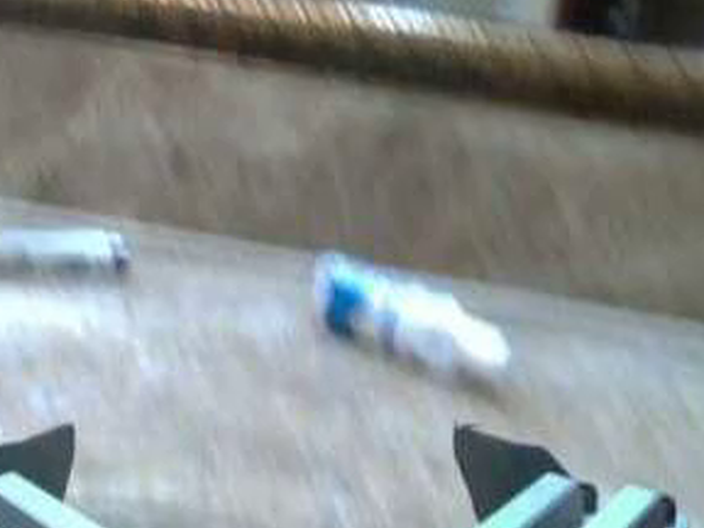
- which one closer to camera, the point at (250,355) or the point at (448,187)?
A: the point at (250,355) B: the point at (448,187)
- A: the point at (250,355)
- What's the camera's distance to the point at (143,91)?
A: 0.713 m B: 1.547 m
- A: 0.713 m
- i need the depth for the point at (473,191)
A: 0.733 m B: 0.519 m C: 0.367 m D: 1.036 m
- A: 0.733 m
- camera to the point at (99,140) distance pls
A: 0.717 m B: 0.159 m C: 0.338 m D: 0.075 m
- A: 0.717 m
